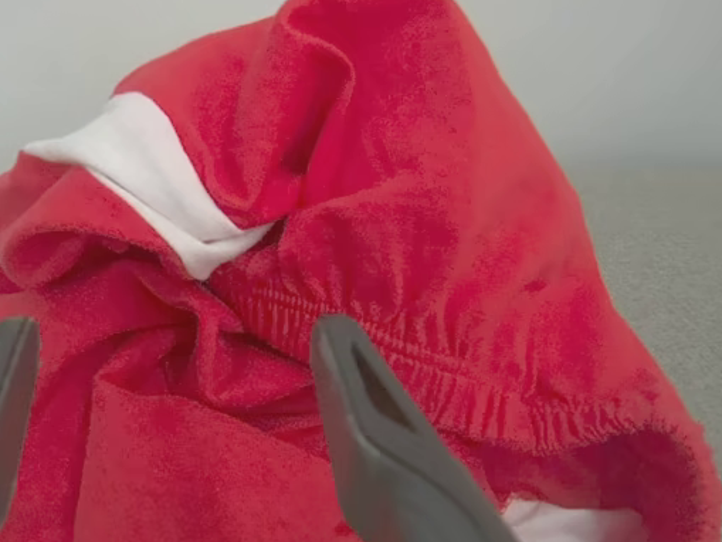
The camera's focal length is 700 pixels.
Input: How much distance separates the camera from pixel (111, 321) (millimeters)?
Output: 153 mm
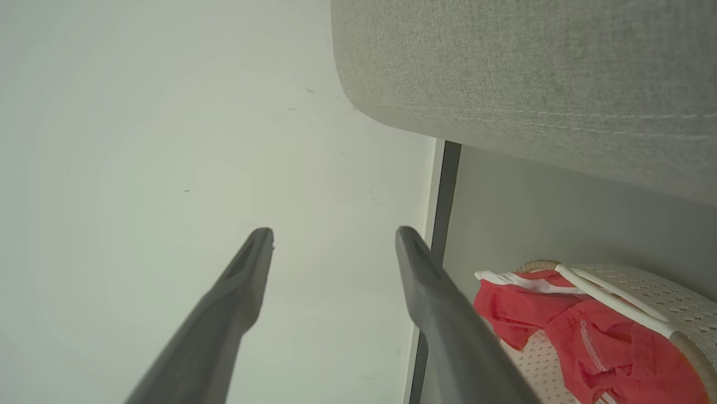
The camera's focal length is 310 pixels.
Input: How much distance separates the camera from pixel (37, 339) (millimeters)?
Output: 593 mm
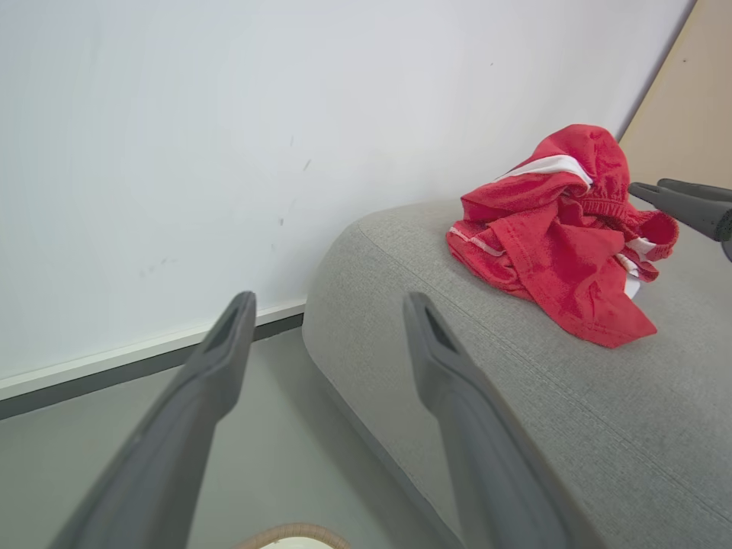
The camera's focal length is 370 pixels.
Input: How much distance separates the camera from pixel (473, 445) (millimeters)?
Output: 72 mm
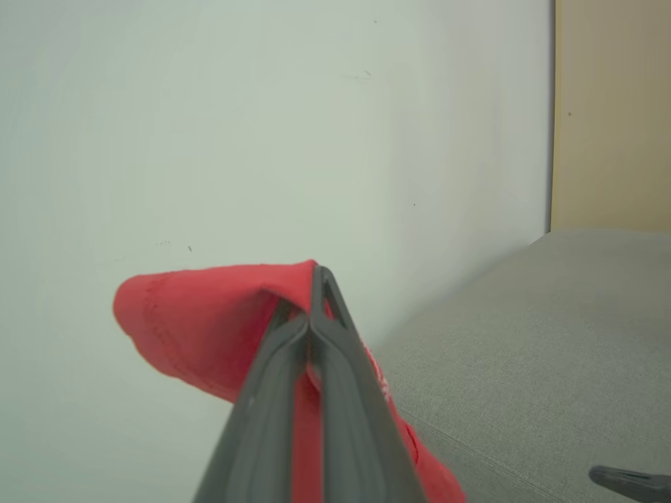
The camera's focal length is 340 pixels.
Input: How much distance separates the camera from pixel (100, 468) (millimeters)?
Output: 445 mm
